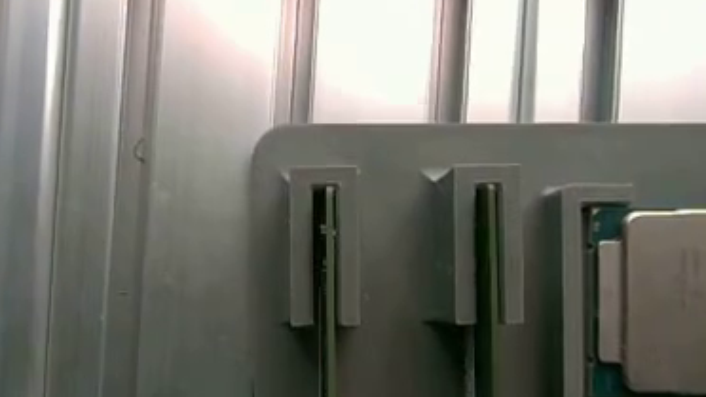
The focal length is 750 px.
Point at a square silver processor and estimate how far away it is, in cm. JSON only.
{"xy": [703, 329], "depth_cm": 17.1}
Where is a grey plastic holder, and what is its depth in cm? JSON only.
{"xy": [454, 183], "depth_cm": 16.5}
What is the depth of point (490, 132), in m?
0.187
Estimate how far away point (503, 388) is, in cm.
18.3
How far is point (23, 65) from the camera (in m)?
0.193
